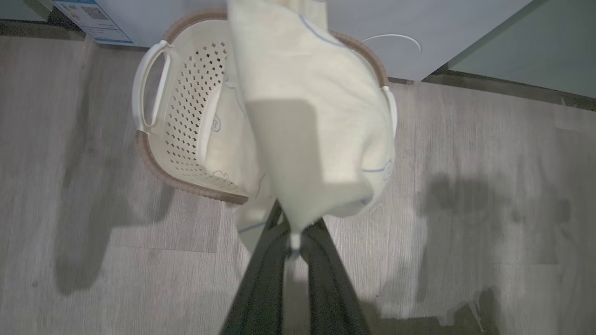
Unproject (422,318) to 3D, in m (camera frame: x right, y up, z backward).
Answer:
(0.241, -0.299, -0.428)

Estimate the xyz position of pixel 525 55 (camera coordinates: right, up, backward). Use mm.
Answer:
(338, 161, -318)

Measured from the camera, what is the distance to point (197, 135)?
400 mm

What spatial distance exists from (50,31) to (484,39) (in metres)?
0.787

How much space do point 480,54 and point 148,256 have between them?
2.067ft

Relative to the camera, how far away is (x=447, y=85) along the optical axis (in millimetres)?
488

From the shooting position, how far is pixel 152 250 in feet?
1.290

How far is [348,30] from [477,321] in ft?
1.949

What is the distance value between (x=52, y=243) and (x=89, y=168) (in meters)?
0.148

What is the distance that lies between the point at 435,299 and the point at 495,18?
18.72 inches

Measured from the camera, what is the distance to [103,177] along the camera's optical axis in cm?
41.3

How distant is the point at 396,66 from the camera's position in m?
0.390

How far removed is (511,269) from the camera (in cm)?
45.8

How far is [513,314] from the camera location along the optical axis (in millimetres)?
449

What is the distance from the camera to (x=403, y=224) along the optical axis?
1.446 ft

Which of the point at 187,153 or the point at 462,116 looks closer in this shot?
the point at 187,153

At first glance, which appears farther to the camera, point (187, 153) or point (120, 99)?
point (120, 99)

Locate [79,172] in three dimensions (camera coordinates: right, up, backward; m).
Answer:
(-0.407, -0.016, -0.412)

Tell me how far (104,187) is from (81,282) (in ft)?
0.560

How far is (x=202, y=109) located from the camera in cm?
40.5

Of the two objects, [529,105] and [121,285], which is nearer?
[121,285]
